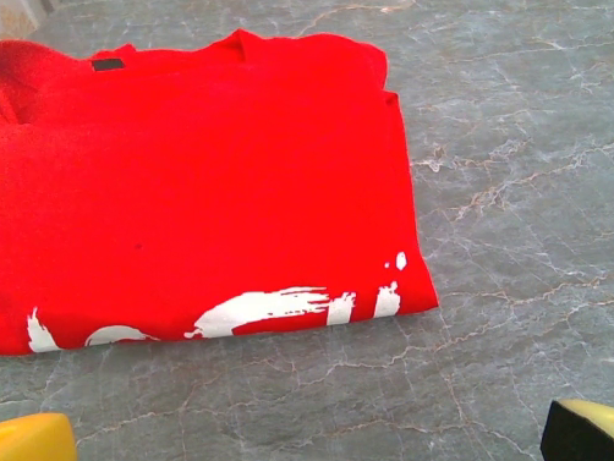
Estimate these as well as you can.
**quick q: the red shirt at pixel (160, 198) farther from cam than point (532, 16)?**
No.

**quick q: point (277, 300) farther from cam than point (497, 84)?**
No.

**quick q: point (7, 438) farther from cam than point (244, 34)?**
No.

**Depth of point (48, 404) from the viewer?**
0.172 m.

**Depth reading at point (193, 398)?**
0.170 m.

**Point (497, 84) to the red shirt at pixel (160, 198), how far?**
0.204 m.

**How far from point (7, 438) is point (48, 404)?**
0.107 m.

